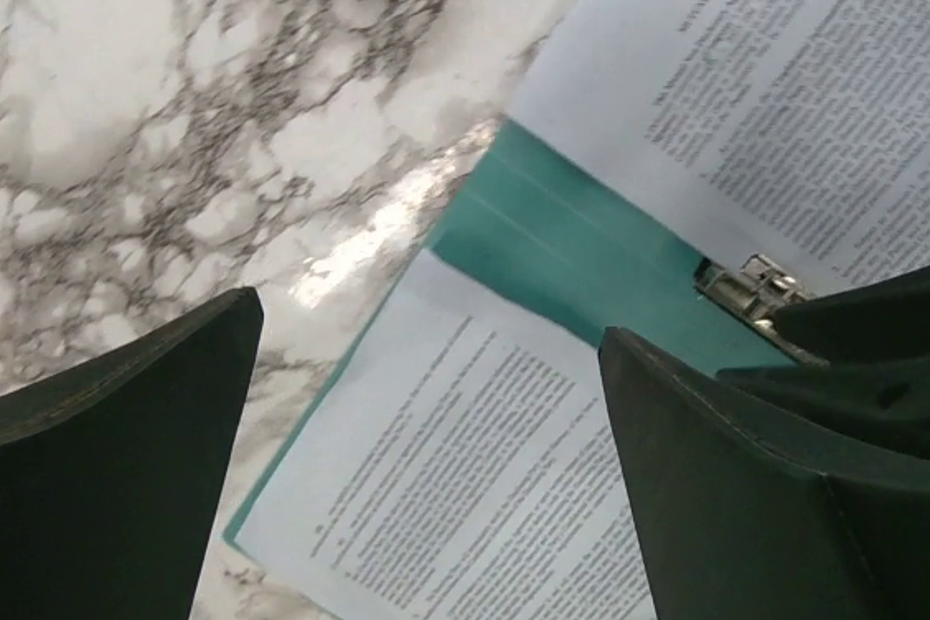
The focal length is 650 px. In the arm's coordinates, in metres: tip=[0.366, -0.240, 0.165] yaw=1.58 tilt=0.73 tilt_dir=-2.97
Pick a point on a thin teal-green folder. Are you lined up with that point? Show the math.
Thin teal-green folder: pixel (531, 226)
Where the gripper would land if lowered vertically: (481, 248)
Offset right in the picture ≈ 0.023 m
Offset up in the picture ≈ 0.010 m
Picture right, in the arm's axes = (cos(yaw), sin(yaw)) = (cos(1.58), sin(1.58)) = (-0.009, 1.000)
Picture up, in the arm's axes = (-sin(yaw), cos(yaw)) = (-1.000, -0.009)
Move = offset right × picture right + offset up × picture up = 0.023 × (-0.009, 1.000) + 0.010 × (-1.000, -0.009) = (-0.010, 0.023) m
Target = tip + move = (0.366, -0.240) + (-0.010, 0.023) = (0.356, -0.217) m
Length of the move = √((-0.010)² + 0.023²) = 0.025 m
Lined up (within 0.02 m)? 0.025 ≥ 0.02, so no
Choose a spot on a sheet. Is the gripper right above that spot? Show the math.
Sheet: pixel (444, 505)
Where the gripper would land if lowered vertically: (481, 248)
Offset right in the picture ≈ -0.019 m
Offset up in the picture ≈ -0.132 m
Picture right, in the arm's axes = (cos(yaw), sin(yaw)) = (cos(1.58), sin(1.58)) = (-0.009, 1.000)
Picture up, in the arm's axes = (-sin(yaw), cos(yaw)) = (-1.000, -0.009)
Move = offset right × picture right + offset up × picture up = -0.019 × (-0.009, 1.000) + (-0.132) × (-1.000, -0.009) = (0.132, -0.018) m
Target = tip + move = (0.366, -0.240) + (0.132, -0.018) = (0.498, -0.258) m
Length of the move = √(0.132² + (-0.018)²) = 0.133 m
Lined up (within 0.02 m)? 0.133 ≥ 0.02, so no
